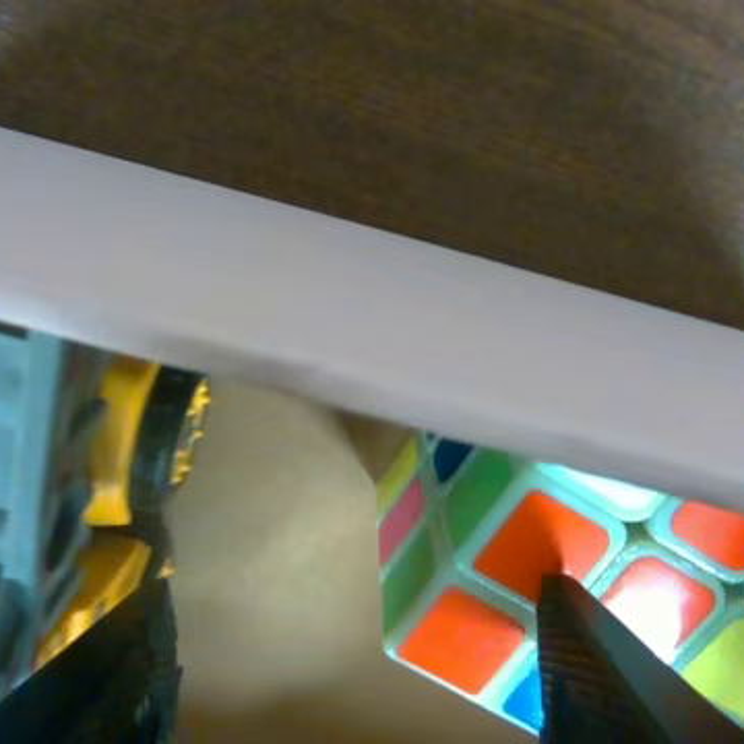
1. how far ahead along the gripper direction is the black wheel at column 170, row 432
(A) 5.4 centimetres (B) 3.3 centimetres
B
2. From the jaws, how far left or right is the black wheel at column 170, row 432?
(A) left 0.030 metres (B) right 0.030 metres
A
